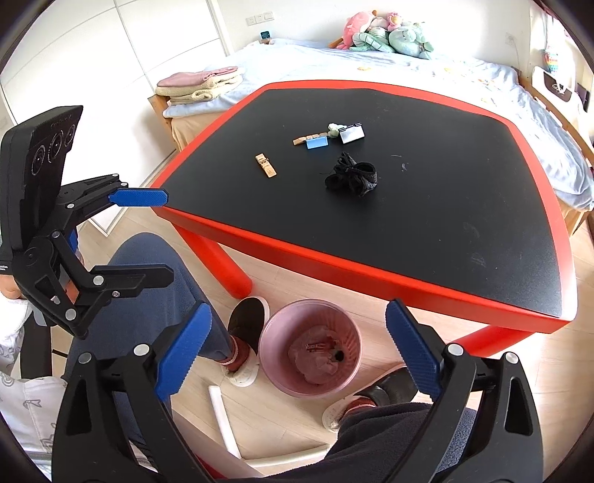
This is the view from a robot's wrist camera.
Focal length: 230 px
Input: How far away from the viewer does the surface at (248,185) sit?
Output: Roughly 302 mm
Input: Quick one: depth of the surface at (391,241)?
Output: Roughly 214 mm
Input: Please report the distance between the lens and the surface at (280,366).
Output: Roughly 486 mm
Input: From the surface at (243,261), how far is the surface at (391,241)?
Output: Roughly 656 mm
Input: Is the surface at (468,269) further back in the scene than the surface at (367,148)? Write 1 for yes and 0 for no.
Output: 0
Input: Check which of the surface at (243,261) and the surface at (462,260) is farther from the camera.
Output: The surface at (243,261)
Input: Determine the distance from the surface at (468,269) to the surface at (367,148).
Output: Roughly 216 mm
